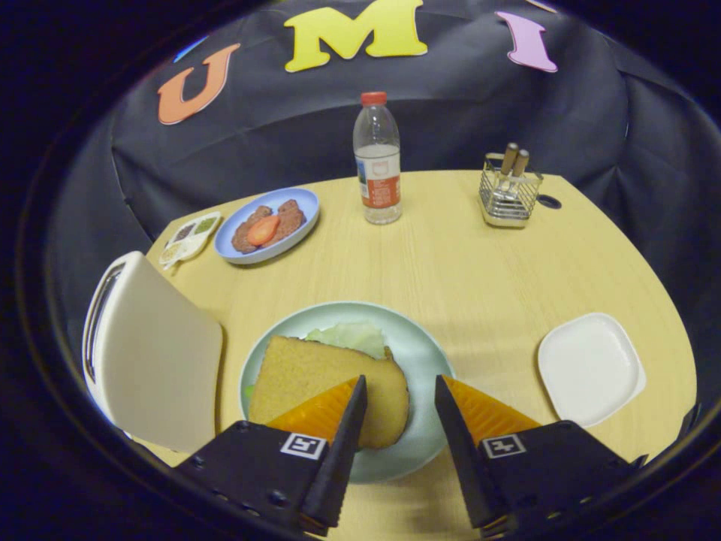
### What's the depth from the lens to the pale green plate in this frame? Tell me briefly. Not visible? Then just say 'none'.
Close to 20.2 centimetres.

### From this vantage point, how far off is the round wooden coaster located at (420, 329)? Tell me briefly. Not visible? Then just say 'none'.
none

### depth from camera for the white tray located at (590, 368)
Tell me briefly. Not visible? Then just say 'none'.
Approximately 14.3 centimetres.

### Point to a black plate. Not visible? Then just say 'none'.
none

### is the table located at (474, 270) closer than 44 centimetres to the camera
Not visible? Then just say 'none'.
Yes.

